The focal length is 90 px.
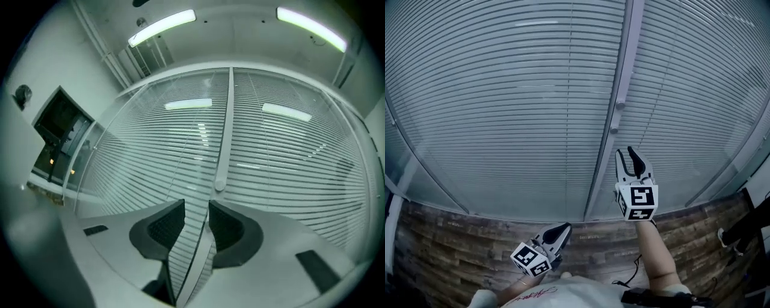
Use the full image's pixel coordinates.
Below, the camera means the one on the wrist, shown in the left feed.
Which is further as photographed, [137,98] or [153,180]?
[137,98]

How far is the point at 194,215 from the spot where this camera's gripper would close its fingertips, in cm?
22.5

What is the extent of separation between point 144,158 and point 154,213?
43.4 centimetres

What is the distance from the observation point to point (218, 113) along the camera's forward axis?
0.464m

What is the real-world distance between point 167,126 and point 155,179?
303mm

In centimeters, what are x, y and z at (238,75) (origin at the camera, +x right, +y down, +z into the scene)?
(41.6, -72.7, 63.4)

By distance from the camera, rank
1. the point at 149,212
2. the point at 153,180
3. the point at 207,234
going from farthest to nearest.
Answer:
the point at 153,180 → the point at 207,234 → the point at 149,212

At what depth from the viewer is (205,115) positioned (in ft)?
1.558

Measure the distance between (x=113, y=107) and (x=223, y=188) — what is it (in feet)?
6.593

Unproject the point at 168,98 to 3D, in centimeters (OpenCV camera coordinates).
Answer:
(-20.9, -46.4, 68.3)

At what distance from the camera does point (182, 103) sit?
23.32 inches

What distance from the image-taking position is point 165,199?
1.042ft

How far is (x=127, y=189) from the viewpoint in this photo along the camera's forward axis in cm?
38.0

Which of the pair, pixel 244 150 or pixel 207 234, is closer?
pixel 207 234

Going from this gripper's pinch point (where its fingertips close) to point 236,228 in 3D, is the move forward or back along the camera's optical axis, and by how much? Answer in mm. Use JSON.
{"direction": "back", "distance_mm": 52}

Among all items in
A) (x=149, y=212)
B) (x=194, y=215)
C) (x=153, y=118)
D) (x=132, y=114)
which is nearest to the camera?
(x=149, y=212)

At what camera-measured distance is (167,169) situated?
1.231 ft

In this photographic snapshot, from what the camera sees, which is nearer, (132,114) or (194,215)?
(194,215)

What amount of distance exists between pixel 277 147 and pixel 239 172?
0.640 ft

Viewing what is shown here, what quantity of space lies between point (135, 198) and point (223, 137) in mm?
469

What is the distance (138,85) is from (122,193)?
182.6 centimetres

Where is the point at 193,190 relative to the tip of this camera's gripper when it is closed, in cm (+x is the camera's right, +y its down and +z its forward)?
(0.4, 7.8, 20.6)

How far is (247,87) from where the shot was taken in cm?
51.5

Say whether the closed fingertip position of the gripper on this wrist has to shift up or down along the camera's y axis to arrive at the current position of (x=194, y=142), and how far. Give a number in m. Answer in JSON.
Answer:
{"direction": "up", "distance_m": 0.103}

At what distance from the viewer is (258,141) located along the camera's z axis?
0.323 metres

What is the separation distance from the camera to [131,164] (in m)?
0.445

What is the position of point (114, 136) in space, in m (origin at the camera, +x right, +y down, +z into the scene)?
(-0.707, -0.159, 0.656)
